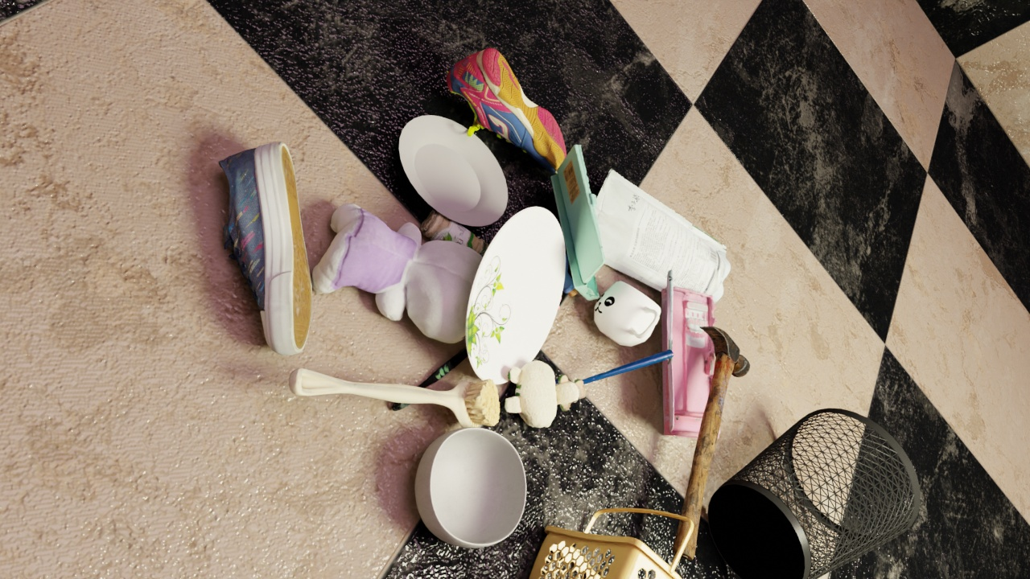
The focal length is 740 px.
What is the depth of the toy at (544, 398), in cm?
95.9
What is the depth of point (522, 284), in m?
0.917
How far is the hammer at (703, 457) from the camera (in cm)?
103.9
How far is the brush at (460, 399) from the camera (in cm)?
81.5
